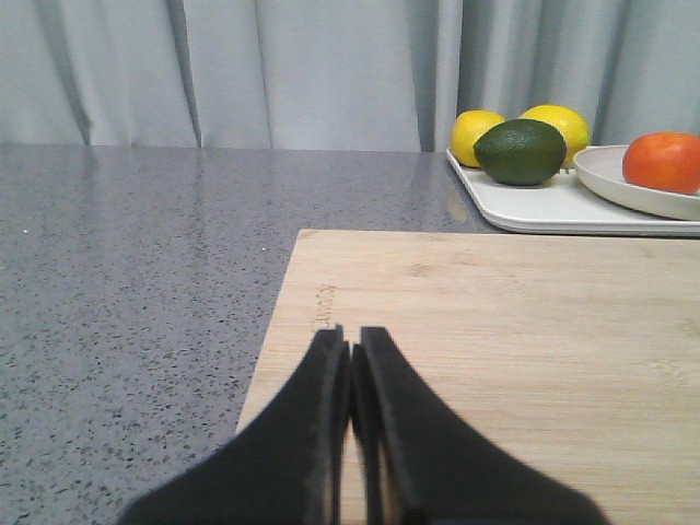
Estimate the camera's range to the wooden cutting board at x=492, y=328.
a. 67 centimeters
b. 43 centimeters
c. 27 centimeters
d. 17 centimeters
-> c
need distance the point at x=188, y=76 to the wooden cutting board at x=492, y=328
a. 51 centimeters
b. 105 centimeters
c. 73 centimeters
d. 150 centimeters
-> a
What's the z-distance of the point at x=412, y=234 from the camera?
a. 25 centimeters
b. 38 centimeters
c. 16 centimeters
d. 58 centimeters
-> b
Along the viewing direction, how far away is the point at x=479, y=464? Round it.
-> 7 centimeters
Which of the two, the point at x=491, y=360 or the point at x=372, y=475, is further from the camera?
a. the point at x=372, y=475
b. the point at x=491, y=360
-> b
